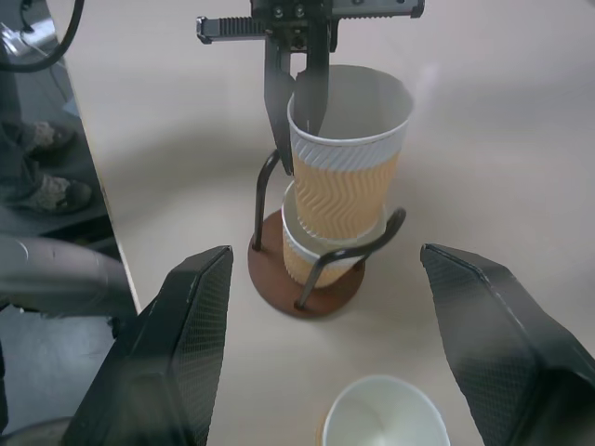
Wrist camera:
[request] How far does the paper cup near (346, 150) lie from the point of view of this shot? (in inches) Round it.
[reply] roughly 7 inches
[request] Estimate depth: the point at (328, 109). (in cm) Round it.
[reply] roughly 21 centimeters
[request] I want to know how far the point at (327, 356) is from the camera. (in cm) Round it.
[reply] roughly 30 centimeters
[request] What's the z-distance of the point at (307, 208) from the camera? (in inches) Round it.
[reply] roughly 9 inches
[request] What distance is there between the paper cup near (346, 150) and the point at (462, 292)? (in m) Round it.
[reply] roughly 0.10 meters
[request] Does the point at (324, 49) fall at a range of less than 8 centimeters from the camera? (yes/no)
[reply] no
